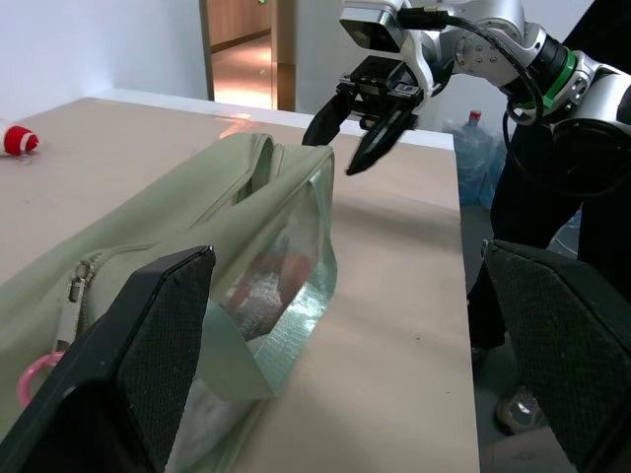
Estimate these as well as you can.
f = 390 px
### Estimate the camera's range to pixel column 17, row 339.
132 millimeters.

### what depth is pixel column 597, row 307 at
64 millimeters.

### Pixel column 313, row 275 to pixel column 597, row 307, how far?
224 millimeters.

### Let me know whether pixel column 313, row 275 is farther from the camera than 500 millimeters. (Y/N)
N.

